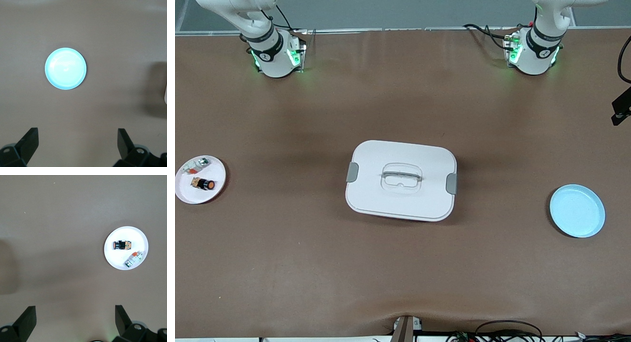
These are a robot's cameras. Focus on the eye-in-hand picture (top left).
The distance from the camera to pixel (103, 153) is 64.1 cm.
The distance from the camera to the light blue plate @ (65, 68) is 61.4 cm.
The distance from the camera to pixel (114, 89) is 61.6 cm.
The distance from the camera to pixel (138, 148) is 10.8 cm.
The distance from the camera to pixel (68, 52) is 60.3 cm.
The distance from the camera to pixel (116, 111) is 62.3 cm.
